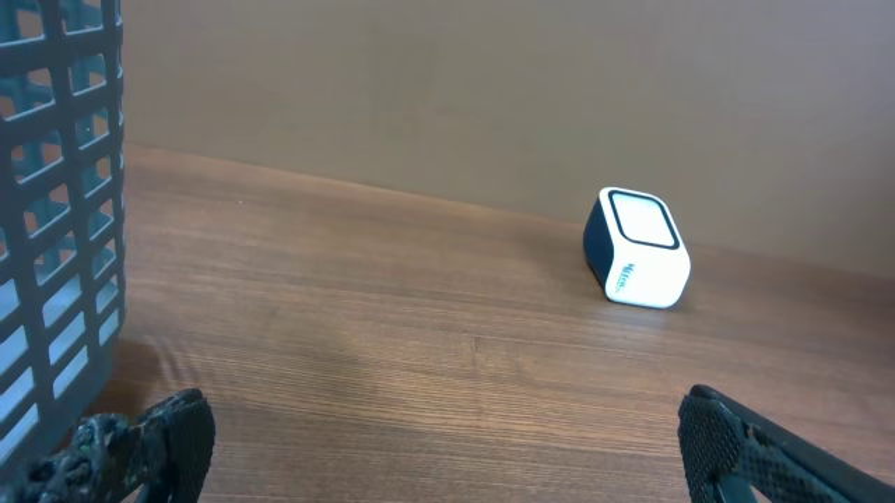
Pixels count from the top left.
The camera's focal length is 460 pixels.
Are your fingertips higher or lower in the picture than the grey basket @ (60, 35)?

Lower

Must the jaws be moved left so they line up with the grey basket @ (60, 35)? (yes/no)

Yes

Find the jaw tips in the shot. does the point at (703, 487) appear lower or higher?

Lower

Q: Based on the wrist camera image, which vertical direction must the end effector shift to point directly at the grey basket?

up

